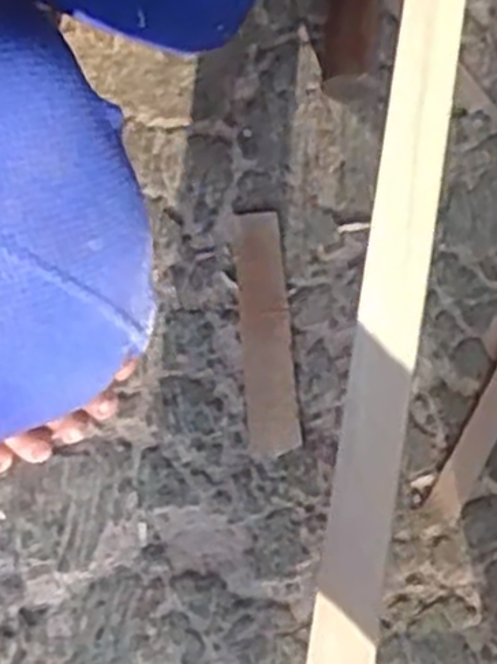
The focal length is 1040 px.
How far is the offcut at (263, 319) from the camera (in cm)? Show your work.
Edge pixels: (252, 212), (277, 456)
Actual span: about 14.9 cm
Span in the image = sqrt((277 - 252)^2 + (456 - 212)^2) = 245 px
Distance = focal length * actual span / span in the image = 1040 * 14.9 / 245 = 63.2 cm
